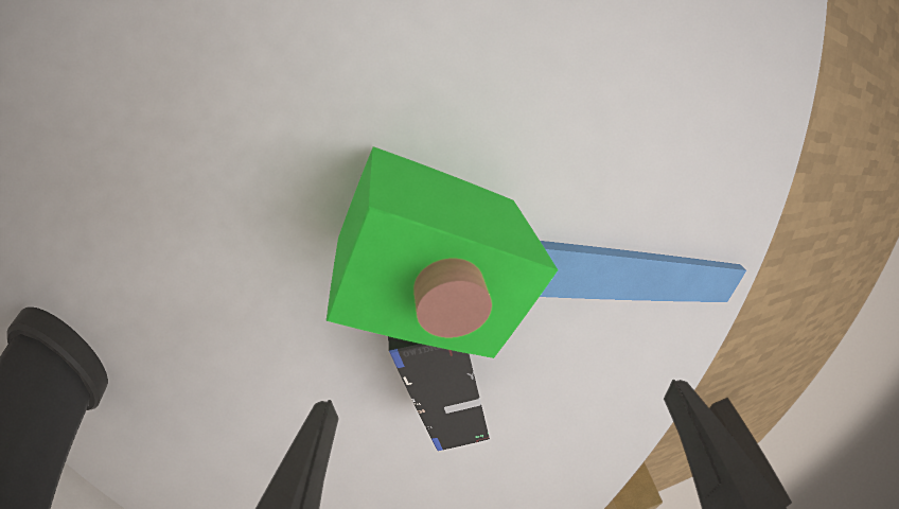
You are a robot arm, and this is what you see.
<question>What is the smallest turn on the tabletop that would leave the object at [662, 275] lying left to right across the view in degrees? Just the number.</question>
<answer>12</answer>
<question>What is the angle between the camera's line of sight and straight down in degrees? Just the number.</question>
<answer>35</answer>
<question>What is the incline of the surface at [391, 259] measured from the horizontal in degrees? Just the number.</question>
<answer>0</answer>
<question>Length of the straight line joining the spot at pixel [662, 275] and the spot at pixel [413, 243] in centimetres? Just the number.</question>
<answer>16.1</answer>
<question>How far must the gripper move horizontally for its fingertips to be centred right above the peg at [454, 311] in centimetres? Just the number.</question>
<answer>1.4</answer>
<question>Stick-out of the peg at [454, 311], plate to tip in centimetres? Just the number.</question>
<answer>1.1</answer>
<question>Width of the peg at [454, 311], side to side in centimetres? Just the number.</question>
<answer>2.2</answer>
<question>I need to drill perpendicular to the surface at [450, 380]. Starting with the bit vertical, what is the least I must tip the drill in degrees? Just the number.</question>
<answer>0</answer>
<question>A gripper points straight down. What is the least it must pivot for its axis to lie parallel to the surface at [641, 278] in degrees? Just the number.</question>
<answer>90</answer>
